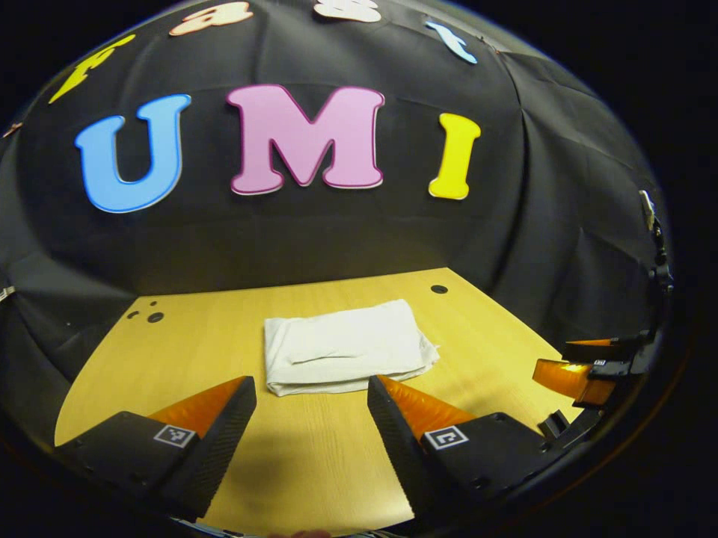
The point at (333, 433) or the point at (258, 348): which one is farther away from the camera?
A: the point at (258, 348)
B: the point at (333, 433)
A
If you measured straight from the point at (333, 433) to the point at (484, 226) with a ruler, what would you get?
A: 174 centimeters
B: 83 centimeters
B
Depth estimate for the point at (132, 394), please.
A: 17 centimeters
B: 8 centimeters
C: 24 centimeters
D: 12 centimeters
C
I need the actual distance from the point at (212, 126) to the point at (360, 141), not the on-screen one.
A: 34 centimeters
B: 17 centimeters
A
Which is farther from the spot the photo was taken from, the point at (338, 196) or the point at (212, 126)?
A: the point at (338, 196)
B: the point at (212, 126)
A
